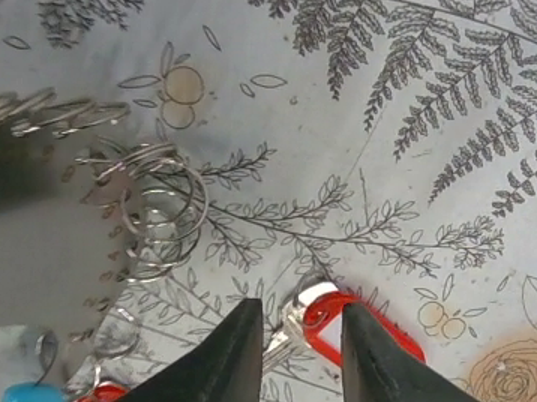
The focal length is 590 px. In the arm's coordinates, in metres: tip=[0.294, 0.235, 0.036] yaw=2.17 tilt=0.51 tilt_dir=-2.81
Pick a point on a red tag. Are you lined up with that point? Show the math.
Red tag: at (323, 315)
Going straight down, the gripper lands at: (287, 266)
Gap right in the image ≈ 0.011 m
Gap up in the image ≈ -0.016 m
Image right, in the arm's axes = (cos(yaw), sin(yaw)) = (cos(2.17), sin(2.17)) = (-0.564, 0.826)
Image up, in the arm's axes = (-sin(yaw), cos(yaw)) = (-0.826, -0.564)
Move = gap right × image right + gap up × image up = 0.011 × (-0.564, 0.826) + (-0.016) × (-0.826, -0.564) = (0.007, 0.018) m
Goal = tip + move = (0.294, 0.235) + (0.007, 0.018) = (0.301, 0.253) m
Length of the move = √(0.007² + 0.018²) = 0.019 m
Lined up (within 0.02 m)? 0.019 < 0.02, so yes
